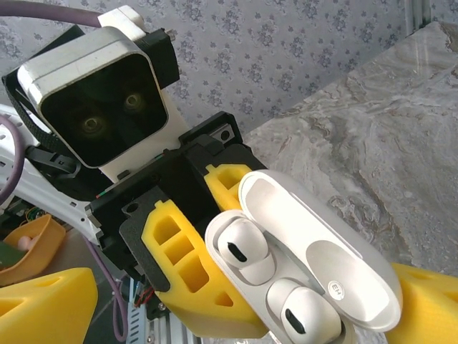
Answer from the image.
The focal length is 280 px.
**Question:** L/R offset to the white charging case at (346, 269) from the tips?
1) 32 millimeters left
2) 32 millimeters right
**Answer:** 2

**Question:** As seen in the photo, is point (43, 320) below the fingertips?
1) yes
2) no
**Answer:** 1

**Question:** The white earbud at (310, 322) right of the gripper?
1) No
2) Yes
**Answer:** 2

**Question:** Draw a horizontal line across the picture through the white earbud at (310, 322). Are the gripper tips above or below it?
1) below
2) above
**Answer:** 2

